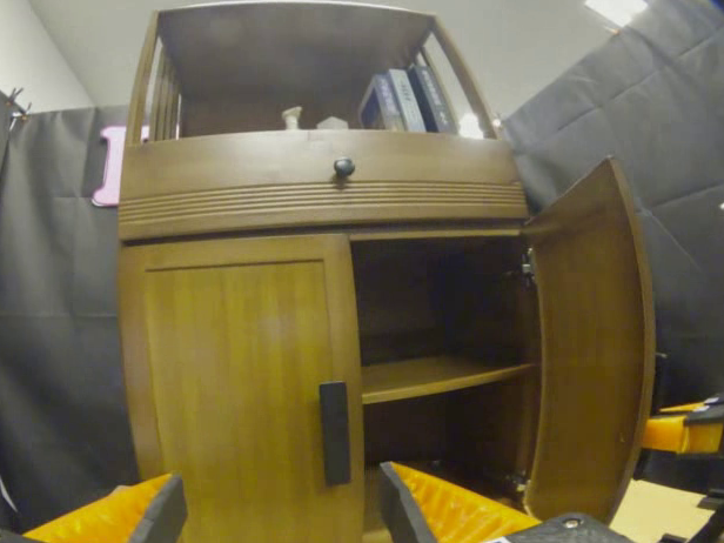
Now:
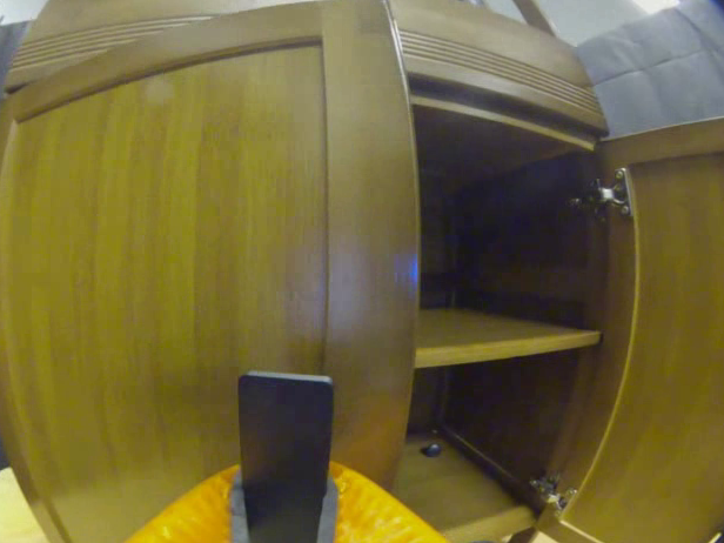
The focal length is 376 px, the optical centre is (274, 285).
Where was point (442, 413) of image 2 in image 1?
[443, 433]
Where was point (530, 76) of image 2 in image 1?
[460, 194]
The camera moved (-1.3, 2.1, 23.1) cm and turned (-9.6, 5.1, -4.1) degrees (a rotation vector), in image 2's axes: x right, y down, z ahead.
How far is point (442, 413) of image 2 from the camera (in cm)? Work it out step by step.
Same point in image 1: (443, 433)
Lens distortion: too large to triangulate
Estimated depth ≈ 63.9 cm
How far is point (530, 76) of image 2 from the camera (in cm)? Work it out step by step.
Same point in image 1: (460, 194)
Lens distortion: too large to triangulate
Estimated depth ≈ 25.4 cm
